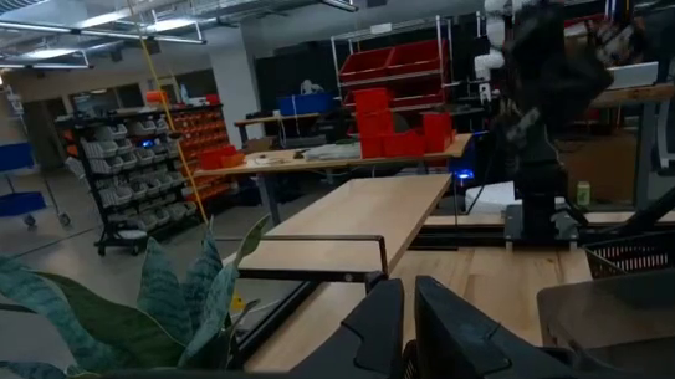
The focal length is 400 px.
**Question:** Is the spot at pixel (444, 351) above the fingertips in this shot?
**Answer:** no

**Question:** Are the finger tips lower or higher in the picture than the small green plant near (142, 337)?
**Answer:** higher

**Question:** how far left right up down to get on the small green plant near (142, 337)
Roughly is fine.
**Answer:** 161 mm left, 97 mm down

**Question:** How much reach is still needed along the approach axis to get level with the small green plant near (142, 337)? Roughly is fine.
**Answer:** 117 mm

